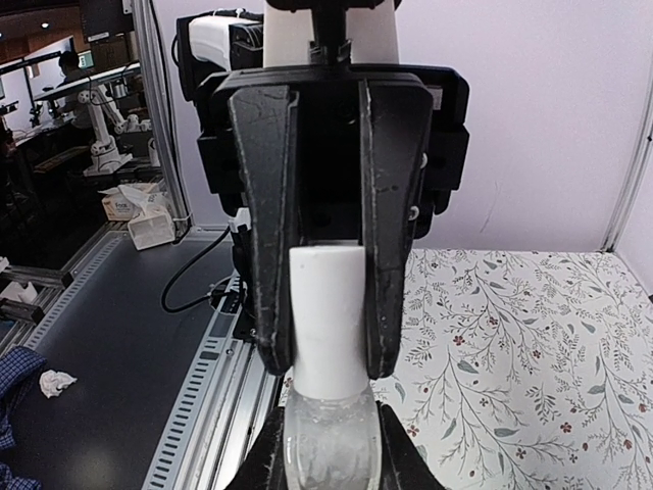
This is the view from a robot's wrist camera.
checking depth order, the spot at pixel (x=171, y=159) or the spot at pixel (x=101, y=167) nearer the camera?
spot at pixel (x=171, y=159)

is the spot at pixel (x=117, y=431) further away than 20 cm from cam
yes

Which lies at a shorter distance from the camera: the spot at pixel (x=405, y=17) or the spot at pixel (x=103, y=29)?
spot at pixel (x=405, y=17)

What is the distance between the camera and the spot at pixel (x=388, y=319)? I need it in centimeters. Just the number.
6.5

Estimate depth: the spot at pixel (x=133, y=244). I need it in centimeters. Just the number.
72.5

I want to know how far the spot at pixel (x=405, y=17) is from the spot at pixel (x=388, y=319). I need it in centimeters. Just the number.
59.5

